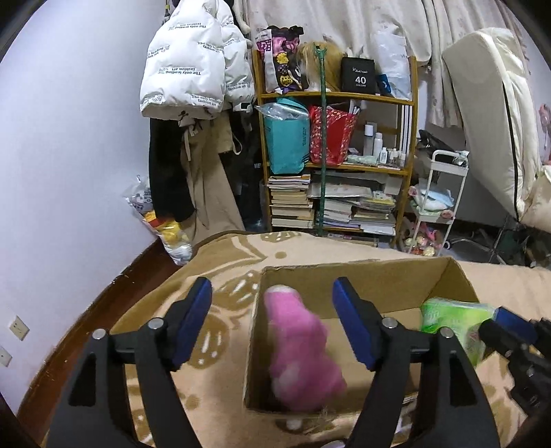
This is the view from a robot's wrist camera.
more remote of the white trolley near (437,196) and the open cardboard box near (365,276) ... The white trolley.
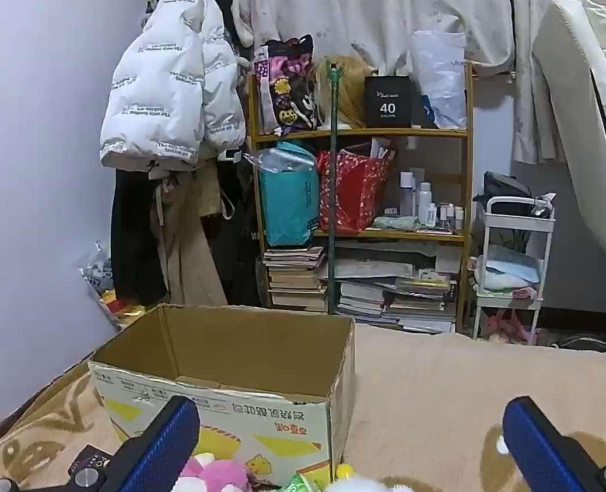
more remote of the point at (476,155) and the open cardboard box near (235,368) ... The point at (476,155).
